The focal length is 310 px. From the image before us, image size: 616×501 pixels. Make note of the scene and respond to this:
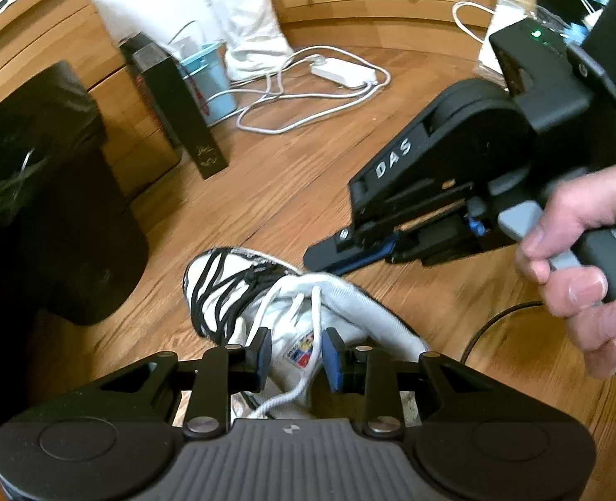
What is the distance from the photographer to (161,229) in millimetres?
447

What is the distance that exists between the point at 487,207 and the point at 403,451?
11.1 centimetres

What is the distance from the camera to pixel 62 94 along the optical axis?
21.1cm

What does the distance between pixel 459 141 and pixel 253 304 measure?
0.527ft

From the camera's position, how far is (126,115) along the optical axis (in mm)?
450

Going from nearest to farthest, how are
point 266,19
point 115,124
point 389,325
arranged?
1. point 389,325
2. point 115,124
3. point 266,19

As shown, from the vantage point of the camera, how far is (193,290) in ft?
0.875

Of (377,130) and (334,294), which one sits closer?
(334,294)

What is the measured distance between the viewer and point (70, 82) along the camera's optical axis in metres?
0.228

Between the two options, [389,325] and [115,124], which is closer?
[389,325]

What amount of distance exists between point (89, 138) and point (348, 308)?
0.313 meters

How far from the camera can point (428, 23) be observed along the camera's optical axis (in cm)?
61.2

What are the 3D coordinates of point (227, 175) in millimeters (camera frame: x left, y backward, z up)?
(132, -490, 123)

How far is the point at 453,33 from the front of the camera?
585mm

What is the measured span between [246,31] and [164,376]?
2.942ft

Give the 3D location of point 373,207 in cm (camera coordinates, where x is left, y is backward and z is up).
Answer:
(-2.9, -13.6, 1.9)

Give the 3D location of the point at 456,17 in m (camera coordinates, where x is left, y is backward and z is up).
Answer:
(-0.308, -0.443, 0.474)

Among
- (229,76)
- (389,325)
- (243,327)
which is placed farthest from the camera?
(229,76)

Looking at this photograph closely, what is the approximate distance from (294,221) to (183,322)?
0.587 ft

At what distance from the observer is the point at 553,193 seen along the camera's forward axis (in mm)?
92

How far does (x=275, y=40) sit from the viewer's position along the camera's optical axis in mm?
735

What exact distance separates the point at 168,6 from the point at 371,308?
0.987 meters

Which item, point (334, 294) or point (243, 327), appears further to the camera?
point (243, 327)
